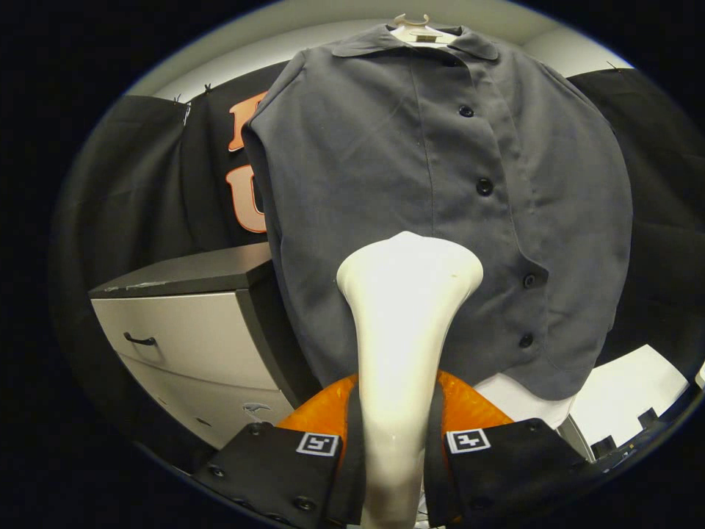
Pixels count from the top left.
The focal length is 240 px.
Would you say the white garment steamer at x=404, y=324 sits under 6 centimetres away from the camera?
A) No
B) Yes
A

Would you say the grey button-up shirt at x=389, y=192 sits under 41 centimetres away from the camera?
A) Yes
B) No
A

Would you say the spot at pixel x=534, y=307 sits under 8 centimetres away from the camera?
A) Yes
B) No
B

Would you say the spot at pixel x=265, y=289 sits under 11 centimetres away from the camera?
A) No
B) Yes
A

